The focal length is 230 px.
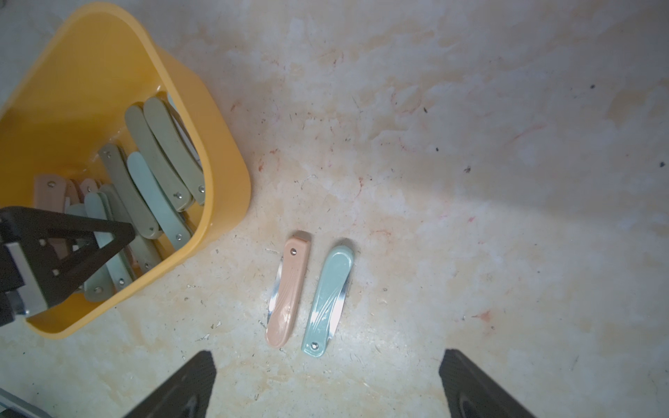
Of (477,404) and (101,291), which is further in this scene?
(101,291)

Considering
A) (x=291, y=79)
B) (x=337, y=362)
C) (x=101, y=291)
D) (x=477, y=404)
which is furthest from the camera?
(x=101, y=291)

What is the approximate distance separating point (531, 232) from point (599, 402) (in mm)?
123

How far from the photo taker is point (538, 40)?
0.487ft

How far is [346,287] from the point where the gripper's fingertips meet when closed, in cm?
10.1

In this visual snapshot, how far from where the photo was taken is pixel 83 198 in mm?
240

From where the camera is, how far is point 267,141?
0.656 feet

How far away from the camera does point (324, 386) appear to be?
217mm

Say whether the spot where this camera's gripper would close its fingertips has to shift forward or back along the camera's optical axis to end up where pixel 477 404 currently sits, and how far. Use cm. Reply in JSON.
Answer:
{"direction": "back", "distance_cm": 2.5}

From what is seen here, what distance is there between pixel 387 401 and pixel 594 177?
21.7 centimetres

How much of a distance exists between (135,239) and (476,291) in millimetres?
302

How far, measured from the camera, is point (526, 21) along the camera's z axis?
14.9 centimetres

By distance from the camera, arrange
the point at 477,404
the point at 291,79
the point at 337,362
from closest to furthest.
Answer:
the point at 477,404
the point at 291,79
the point at 337,362

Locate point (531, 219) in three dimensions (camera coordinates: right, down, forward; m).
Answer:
(0.139, -0.001, 0.161)

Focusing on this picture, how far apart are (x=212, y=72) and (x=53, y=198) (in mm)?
185

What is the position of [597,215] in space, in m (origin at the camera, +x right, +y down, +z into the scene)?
(0.174, -0.004, 0.152)

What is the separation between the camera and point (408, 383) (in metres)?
0.197

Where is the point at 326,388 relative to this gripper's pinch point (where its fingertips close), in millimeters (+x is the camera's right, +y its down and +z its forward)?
(-4, 95, 122)

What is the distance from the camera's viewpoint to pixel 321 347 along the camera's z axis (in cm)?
20.5

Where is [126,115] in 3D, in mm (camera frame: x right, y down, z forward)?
(-180, -87, 207)

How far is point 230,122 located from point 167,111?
5.5 cm

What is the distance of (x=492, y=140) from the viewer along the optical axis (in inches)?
6.34

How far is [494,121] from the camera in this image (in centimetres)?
15.9

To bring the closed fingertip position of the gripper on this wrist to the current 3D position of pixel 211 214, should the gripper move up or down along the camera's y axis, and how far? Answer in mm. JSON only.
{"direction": "up", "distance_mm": 55}

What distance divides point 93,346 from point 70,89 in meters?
0.280

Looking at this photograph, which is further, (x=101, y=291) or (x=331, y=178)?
(x=101, y=291)

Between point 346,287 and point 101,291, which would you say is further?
point 101,291
